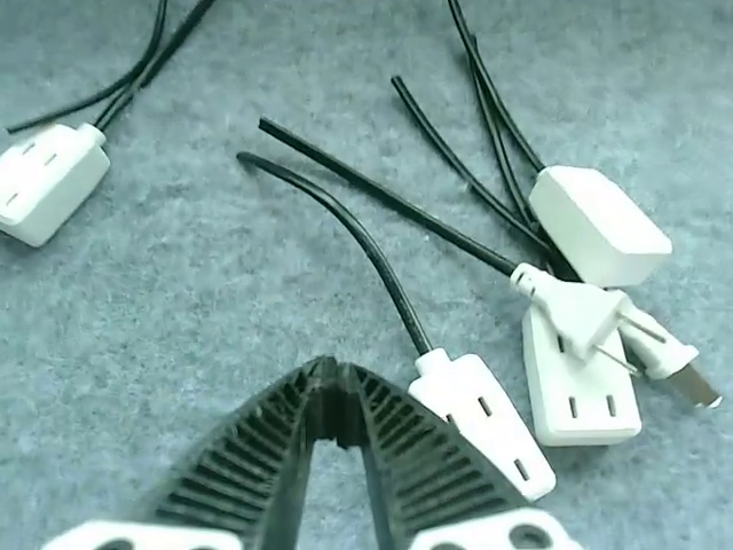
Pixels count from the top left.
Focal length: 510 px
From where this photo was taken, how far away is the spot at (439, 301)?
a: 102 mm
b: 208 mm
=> b
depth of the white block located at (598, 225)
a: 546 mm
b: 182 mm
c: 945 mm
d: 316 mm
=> b
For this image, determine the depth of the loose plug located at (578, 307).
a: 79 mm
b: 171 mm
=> b
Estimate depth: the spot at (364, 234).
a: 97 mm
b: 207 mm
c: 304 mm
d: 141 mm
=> b
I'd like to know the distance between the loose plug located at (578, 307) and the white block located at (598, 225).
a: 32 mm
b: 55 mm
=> a
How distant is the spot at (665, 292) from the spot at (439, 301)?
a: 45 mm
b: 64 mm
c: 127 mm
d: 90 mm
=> d
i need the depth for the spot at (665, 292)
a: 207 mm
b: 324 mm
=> a
